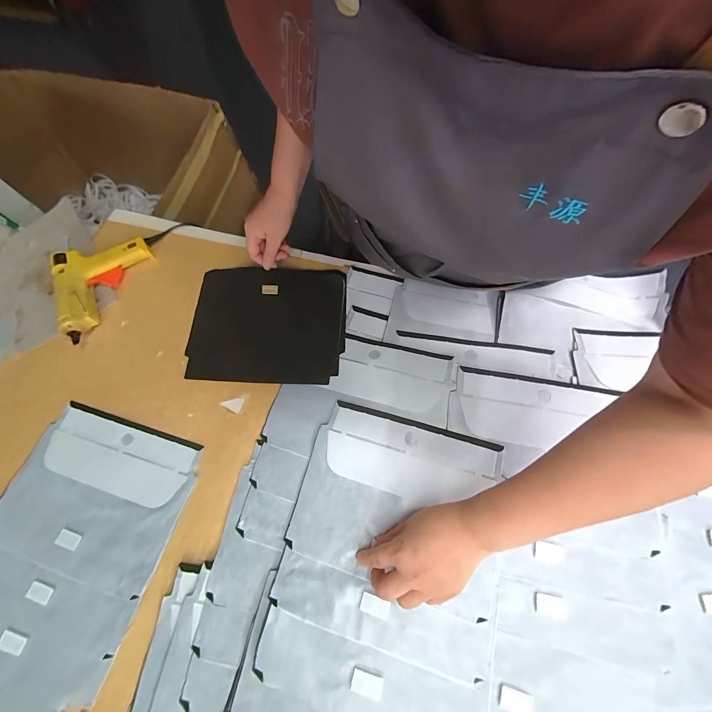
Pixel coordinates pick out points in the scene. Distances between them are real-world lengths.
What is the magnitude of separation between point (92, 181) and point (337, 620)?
6.045ft

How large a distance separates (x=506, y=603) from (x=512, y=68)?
473 millimetres

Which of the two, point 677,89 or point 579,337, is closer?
point 677,89

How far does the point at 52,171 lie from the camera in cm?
109.2

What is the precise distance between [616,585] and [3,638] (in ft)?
2.409

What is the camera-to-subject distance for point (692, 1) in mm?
111

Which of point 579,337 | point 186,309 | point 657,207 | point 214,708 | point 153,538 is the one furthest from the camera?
point 186,309

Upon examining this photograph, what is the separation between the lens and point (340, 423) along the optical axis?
44.7cm

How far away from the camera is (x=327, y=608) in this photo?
36.9 cm

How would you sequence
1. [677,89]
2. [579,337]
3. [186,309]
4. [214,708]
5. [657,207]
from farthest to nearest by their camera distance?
[186,309], [579,337], [214,708], [657,207], [677,89]

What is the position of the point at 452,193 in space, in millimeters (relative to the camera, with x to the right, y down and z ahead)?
(69, -116, 224)

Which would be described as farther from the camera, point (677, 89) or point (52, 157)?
point (52, 157)

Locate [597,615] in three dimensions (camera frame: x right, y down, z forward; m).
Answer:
(0.269, 0.289, 0.348)

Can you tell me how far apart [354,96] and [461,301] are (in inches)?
14.51

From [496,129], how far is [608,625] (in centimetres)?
49.8

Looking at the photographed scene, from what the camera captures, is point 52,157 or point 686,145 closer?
point 686,145

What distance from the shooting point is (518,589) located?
0.360 metres

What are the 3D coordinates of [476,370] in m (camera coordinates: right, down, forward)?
(0.176, 0.021, 0.455)

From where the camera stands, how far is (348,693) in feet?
1.100

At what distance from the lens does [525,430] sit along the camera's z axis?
0.419 m

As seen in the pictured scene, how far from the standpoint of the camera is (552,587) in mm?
362

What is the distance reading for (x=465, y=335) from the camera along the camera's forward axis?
499mm

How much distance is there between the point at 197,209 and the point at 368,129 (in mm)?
847
